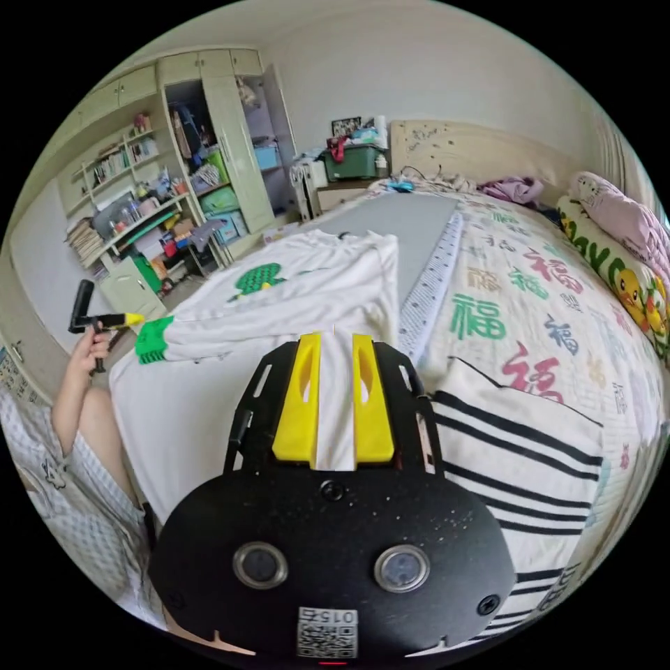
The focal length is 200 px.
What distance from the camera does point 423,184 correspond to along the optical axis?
3.794ft

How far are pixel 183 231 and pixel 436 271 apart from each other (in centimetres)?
249.5

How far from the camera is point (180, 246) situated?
1652 millimetres

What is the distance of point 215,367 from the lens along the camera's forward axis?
295 millimetres

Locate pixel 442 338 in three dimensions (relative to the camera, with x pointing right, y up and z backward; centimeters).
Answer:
(16.6, 0.2, -28.1)

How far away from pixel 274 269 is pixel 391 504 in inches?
22.03

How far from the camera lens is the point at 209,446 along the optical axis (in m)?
0.206

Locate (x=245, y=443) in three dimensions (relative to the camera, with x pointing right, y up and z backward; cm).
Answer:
(-3.3, -3.7, -6.1)

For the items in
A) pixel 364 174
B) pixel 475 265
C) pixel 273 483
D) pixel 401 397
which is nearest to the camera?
pixel 273 483

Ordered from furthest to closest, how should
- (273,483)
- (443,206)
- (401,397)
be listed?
(443,206)
(401,397)
(273,483)

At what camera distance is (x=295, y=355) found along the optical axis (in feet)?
0.323

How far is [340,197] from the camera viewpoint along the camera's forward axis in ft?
5.165

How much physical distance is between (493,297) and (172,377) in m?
0.652

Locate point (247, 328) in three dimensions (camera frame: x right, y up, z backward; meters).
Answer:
(-0.166, 0.022, -0.348)

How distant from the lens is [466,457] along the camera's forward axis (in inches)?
5.52

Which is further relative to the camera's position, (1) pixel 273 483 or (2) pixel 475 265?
(2) pixel 475 265

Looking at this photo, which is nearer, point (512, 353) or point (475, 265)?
point (512, 353)

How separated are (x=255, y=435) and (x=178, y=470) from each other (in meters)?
0.266

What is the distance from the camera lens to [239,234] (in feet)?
7.239

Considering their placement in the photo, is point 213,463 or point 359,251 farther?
point 359,251

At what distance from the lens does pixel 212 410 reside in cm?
24.1

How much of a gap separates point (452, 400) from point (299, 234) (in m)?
0.707

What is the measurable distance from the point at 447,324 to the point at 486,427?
0.620ft
